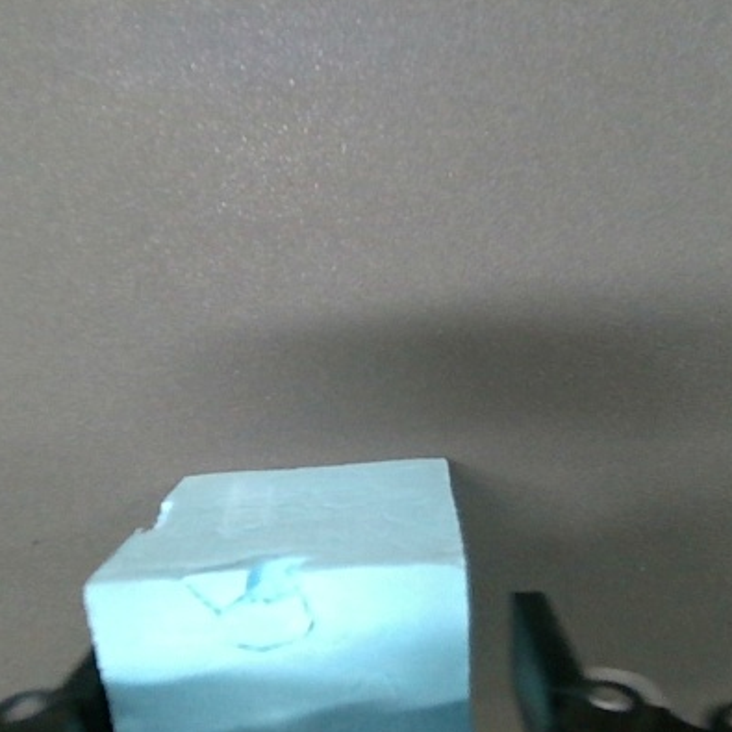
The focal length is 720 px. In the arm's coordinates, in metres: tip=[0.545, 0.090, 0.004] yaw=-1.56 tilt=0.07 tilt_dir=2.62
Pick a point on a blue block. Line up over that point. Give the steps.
Blue block: at (280, 631)
Spot straight below the gripper: (342, 652)
Offset right in the image ≈ -0.003 m
Offset up in the image ≈ 0.033 m
Image right, in the arm's axes = (cos(yaw), sin(yaw)) = (cos(-1.56), sin(-1.56)) = (0.011, -1.000)
Image up, in the arm's axes = (-sin(yaw), cos(yaw)) = (1.000, 0.011)
Move = offset right × image right + offset up × image up = -0.003 × (0.011, -1.000) + 0.033 × (1.000, 0.011) = (0.033, 0.003) m
Target = tip + move = (0.545, 0.090) + (0.033, 0.003) = (0.578, 0.093) m
Length of the move = √(0.033² + 0.003²) = 0.033 m
Lined up before the move (within 0.02 m)? 0.033 ≥ 0.02, so no
